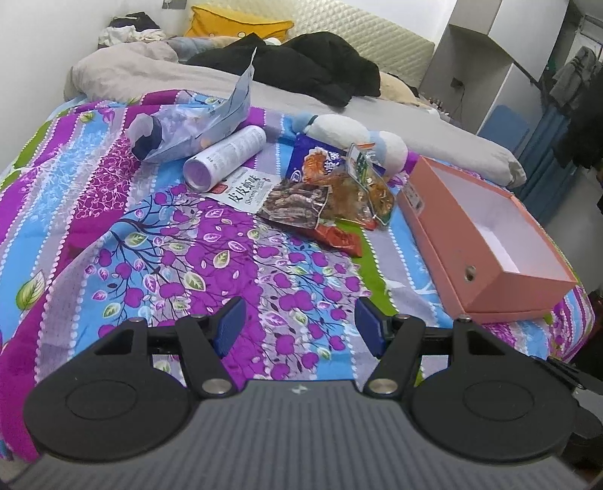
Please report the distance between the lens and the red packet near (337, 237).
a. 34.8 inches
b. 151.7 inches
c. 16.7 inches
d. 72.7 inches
c
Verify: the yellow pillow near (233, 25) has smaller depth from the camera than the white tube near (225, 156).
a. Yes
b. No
b
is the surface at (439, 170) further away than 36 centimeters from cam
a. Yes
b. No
a
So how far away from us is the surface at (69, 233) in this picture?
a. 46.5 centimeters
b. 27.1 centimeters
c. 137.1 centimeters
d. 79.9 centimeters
b
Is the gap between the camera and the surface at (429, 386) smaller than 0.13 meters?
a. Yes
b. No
a
